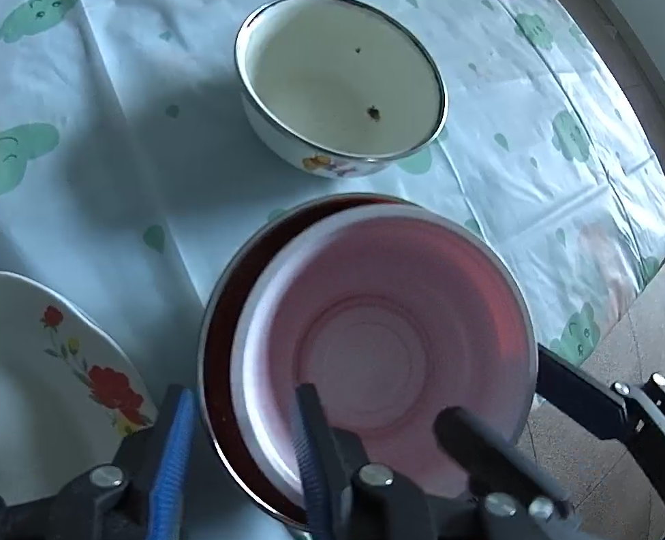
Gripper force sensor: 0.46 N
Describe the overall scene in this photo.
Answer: A table covered with a pale cloth printed with green cloud faces holds several dishes, including a pink bowl resting in a dark red-brown one, a cream bowl with a dark rim, and a white dish with red flowers. Black gripper fingers, some with blue ridged pads, reach in from the bottom and right. Tiled floor shows beyond the table's edge.
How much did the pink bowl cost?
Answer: The photo can't tell me what the pink bowl cost.
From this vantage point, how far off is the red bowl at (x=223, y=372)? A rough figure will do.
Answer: around 12 centimetres
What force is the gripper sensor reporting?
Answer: 0.46 N
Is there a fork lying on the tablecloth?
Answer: No, there isn't.
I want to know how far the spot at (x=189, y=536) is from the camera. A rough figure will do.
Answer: around 16 centimetres
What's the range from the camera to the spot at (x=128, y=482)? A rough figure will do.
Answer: around 7 centimetres
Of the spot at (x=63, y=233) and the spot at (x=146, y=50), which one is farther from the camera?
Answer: the spot at (x=146, y=50)
